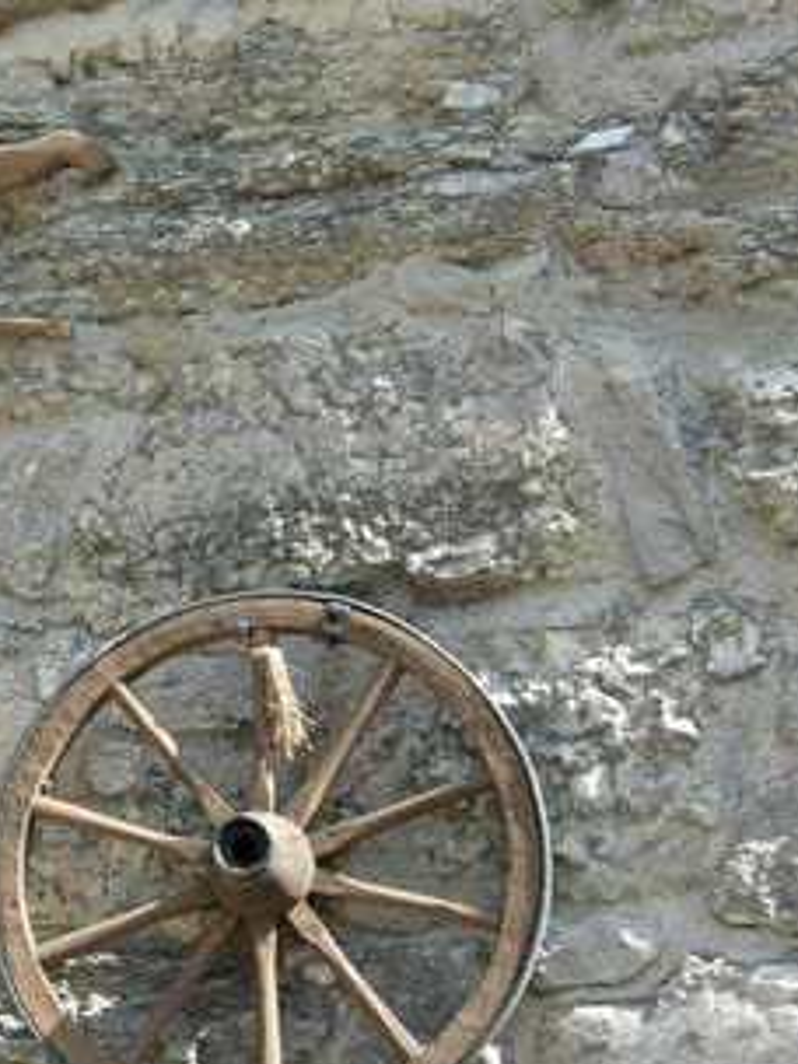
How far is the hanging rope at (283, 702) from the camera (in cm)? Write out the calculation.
Opposite edges: (256, 644), (295, 759)
Real span ≈ 15.2 cm
Span in the image = √((295 - 256)² + (759 - 644)²) = 121 px
Focal length ≈ 2200 px
Depth = focal length · real span / span in the image = 2200 · 15.2 / 121 = 276.4 cm
